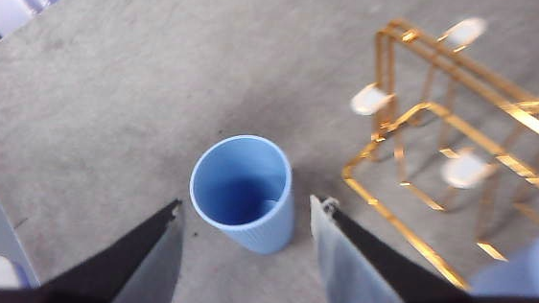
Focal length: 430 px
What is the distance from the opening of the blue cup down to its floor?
10 centimetres.

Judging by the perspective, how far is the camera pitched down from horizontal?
59°.

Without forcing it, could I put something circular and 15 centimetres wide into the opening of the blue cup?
No.

